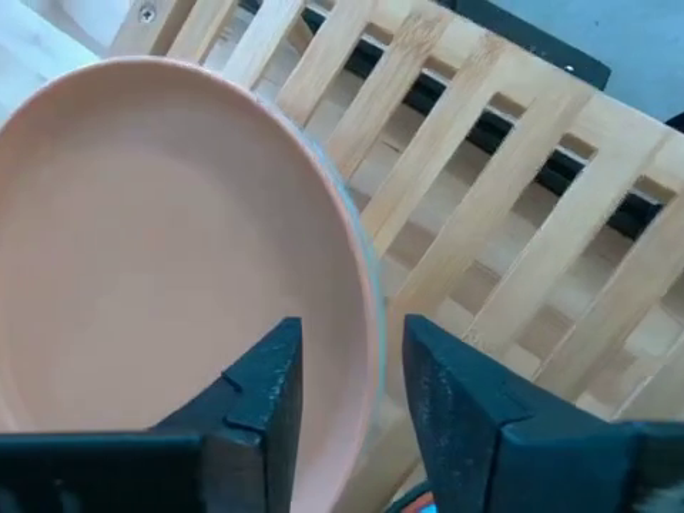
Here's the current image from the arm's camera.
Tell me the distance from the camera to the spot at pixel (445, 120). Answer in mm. roughly 169 mm
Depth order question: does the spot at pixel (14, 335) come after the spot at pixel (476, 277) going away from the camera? no
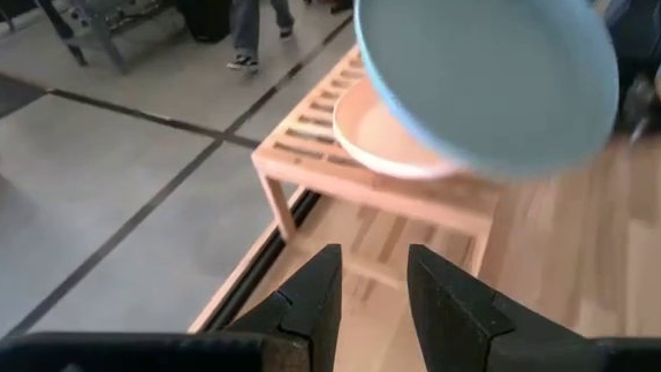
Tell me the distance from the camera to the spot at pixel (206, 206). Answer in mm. roughly 1897 mm
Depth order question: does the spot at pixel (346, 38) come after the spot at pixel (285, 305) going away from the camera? yes
